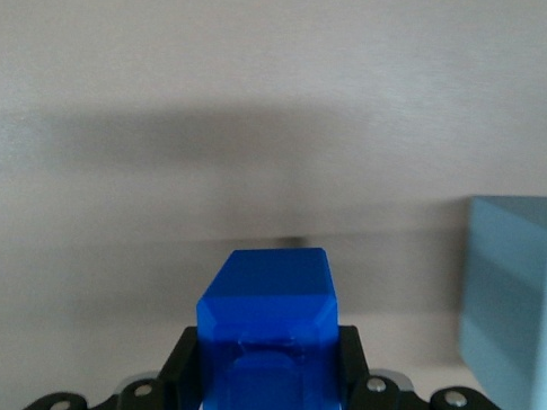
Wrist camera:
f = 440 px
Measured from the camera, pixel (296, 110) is 22.2 centimeters away.
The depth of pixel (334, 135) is 22.3 centimeters.
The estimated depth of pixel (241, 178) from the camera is 22.9 centimeters.
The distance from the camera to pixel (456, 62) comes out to 21.3 centimeters.
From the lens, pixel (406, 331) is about 23.7 centimeters away.
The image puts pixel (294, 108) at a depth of 22.2 centimeters.
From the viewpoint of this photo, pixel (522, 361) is 16.5 centimeters away.
